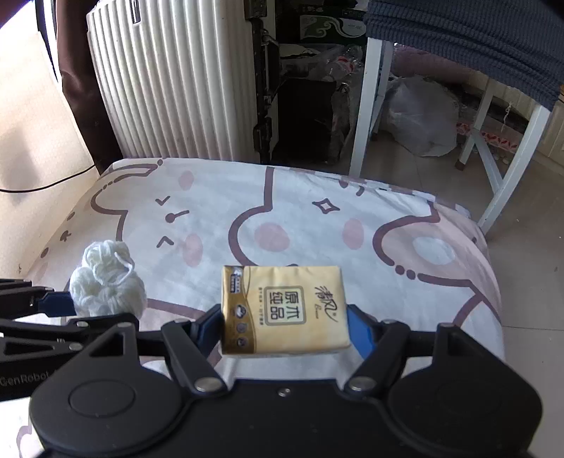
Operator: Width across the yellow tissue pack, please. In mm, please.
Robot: ~62 mm
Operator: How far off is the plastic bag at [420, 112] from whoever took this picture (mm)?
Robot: ~685 mm
